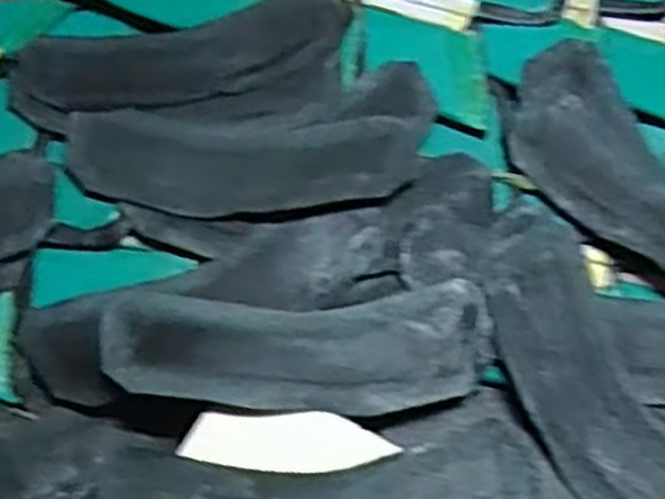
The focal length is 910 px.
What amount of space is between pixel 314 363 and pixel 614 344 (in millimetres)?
121

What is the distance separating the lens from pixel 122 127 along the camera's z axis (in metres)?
0.393

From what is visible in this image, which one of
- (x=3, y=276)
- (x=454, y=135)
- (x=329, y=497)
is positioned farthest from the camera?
(x=454, y=135)

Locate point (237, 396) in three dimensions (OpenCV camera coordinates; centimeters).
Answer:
(-3.4, 5.3, 32.8)

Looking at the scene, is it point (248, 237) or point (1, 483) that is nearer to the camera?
point (1, 483)

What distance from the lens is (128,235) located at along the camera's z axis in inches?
14.64

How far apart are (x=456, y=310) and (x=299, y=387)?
0.241ft

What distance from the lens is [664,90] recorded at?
42.7 centimetres

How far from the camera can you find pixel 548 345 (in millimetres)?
361

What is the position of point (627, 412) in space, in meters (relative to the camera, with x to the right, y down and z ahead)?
(0.113, 0.062, 0.355)

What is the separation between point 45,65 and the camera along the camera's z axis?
1.356 feet

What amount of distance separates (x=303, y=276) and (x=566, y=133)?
139mm

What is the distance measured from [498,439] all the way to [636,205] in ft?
0.424

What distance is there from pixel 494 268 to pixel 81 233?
0.169 m

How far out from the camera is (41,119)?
1.298 feet

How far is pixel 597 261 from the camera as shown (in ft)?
1.254

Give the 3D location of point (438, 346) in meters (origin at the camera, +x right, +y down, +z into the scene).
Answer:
(0.041, 0.038, 0.357)

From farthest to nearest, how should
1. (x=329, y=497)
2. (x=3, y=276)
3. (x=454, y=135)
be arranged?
(x=454, y=135) → (x=3, y=276) → (x=329, y=497)

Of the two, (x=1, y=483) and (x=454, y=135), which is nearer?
(x=1, y=483)

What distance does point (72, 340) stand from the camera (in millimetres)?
346

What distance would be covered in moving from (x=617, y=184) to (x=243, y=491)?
0.208m

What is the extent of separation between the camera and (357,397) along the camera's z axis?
34.0cm

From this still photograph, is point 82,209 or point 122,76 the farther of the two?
point 122,76
